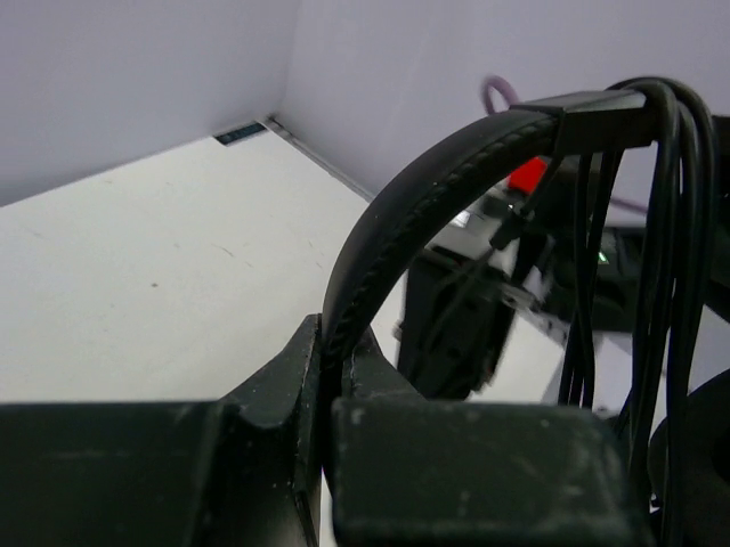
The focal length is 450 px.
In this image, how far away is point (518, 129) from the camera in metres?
0.096

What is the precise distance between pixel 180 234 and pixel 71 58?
244mm

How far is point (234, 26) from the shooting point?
2.174 feet

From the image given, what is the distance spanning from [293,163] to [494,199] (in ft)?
2.089

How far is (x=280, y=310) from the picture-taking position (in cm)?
60.9

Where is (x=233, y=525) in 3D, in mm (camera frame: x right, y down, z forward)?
(-13, 26, 46)

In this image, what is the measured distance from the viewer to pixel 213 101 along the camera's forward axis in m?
0.730

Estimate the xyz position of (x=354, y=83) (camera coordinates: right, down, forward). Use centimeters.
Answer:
(-0.4, -35.6, 81.7)

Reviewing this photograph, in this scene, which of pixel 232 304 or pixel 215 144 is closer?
pixel 232 304

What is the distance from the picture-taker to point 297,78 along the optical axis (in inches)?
33.16

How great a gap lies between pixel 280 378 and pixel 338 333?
0.063 ft

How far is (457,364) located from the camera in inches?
10.82

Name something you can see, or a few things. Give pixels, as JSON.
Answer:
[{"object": "thin curved band", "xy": [394, 205]}]

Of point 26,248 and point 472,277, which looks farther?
point 26,248

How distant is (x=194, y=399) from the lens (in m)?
0.497

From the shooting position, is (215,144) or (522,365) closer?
(522,365)

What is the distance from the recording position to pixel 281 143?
85.9 centimetres

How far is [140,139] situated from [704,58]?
29.40 inches
